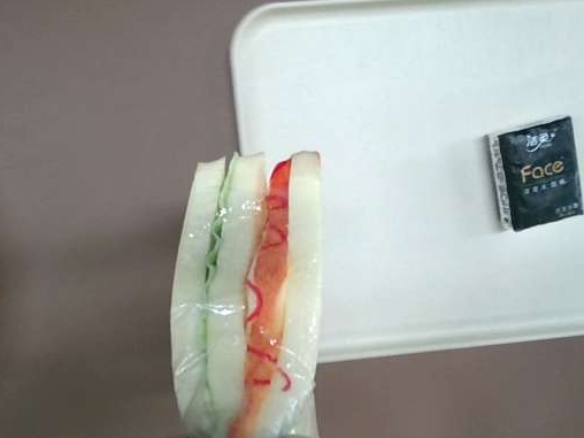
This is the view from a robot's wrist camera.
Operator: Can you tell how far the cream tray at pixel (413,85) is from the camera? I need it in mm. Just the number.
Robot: 332
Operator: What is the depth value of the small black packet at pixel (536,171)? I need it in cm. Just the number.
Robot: 31.4
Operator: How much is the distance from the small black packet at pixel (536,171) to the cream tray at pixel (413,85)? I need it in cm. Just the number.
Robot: 10.8
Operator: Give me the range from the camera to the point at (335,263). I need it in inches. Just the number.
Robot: 13.8
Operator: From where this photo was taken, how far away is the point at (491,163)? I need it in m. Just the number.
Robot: 0.342
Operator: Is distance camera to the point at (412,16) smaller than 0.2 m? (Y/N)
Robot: N
